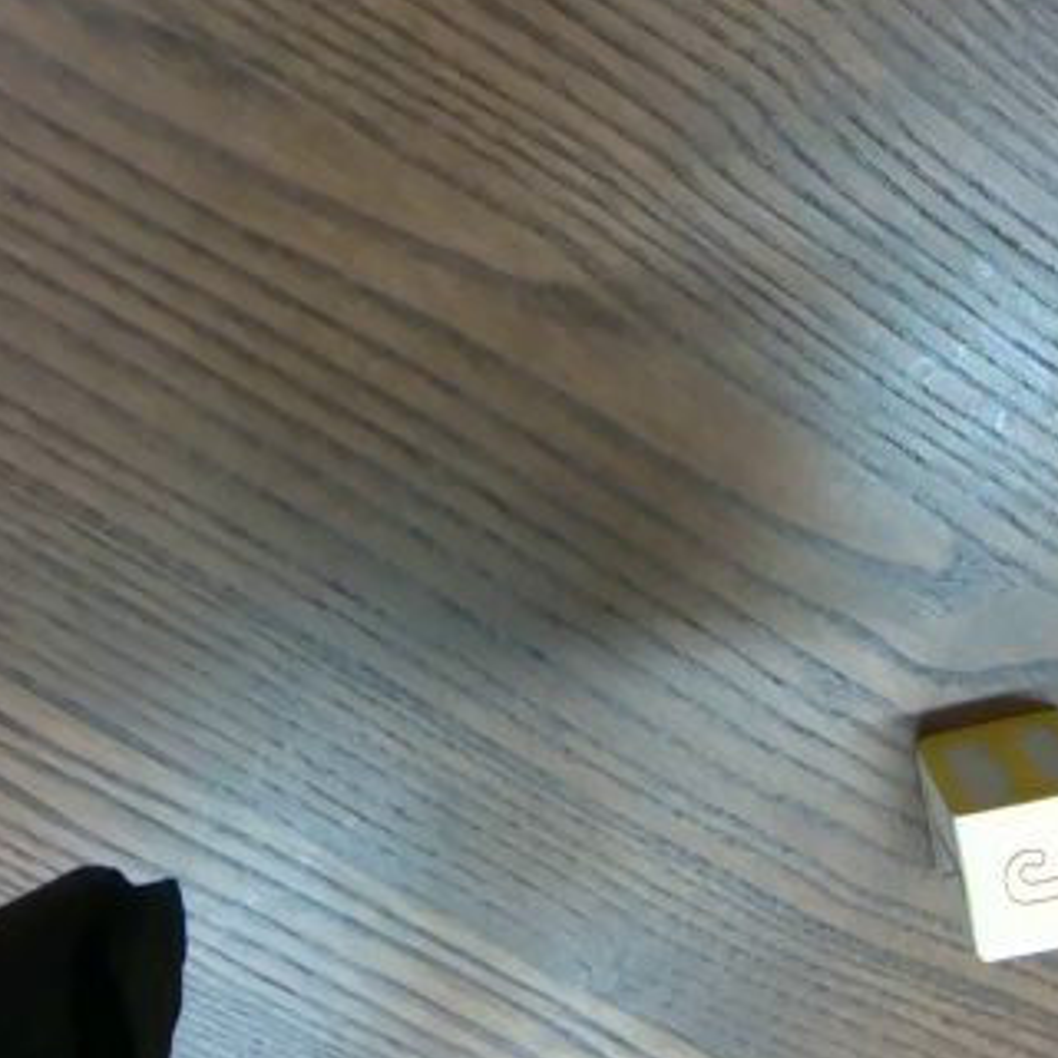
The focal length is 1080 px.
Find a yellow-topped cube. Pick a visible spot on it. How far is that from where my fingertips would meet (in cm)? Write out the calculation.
Where the fingertips would meet: at (665, 934), depth ≈ 9.5 cm
Yellow-topped cube: at (1033, 857), depth ≈ 18.3 cm
Ahead = object depth − fingertip depth = 18.3 − 9.5 = 8.8 cm
Right of the fingertips ≈ 6.2 cm
Down from the fingertips ≈ 1.8 cm
Distance = √(ahead² + right² + down²) = √(8.8² + 6.2² + 1.8²) = 10.9 cm
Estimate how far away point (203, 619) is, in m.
0.200
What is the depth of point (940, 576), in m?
0.200
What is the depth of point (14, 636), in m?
0.200
